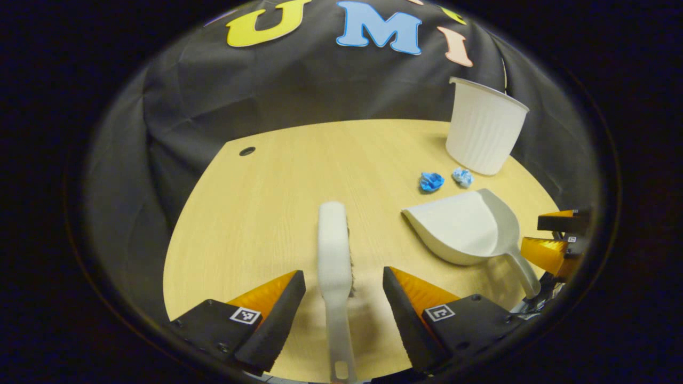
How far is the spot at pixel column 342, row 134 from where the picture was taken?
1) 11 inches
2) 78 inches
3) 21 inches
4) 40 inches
3
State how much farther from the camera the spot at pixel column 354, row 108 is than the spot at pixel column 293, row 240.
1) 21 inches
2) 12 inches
2
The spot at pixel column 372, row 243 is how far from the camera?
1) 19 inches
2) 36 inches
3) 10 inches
3
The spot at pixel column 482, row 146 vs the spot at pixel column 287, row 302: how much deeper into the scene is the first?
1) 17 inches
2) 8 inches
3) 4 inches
2
